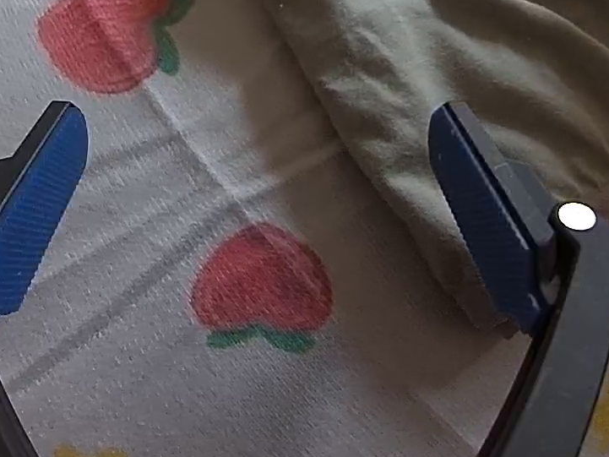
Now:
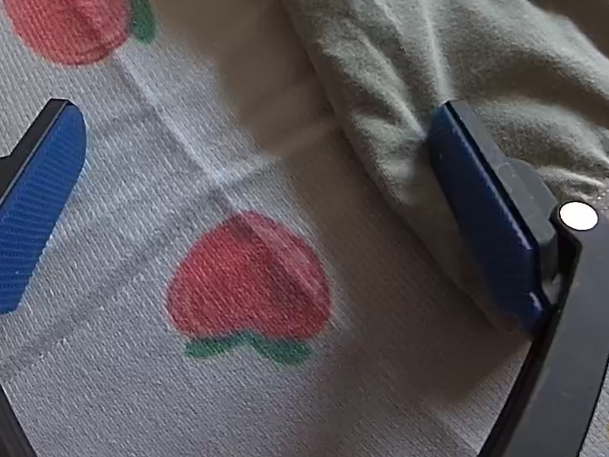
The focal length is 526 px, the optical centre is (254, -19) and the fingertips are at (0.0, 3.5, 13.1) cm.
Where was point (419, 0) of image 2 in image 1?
[410, 38]
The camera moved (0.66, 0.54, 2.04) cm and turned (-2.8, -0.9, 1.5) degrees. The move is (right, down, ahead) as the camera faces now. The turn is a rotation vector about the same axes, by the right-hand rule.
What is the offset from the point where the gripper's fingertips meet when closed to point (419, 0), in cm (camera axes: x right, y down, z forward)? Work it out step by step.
In image 1: (410, 38)
Lens distortion: too large to triangulate
Depth ≈ 13.9 cm
Right of the camera = (x − centre x) × depth ÷ focal length = (419 − 254) × 13.9 ÷ 526 = 4.4 cm
Down from the camera = (y − centre y) × depth ÷ focal length = (0 − (-19)) × 13.9 ÷ 526 = 0.5 cm
Offset = (right, down, depth) − fingertips = (4.4, 0.5, 13.9) − (0.0, 3.5, 13.1) = (4.4, -3.0, 0.8) cm
If I closed now, would that point be between the fingertips? no
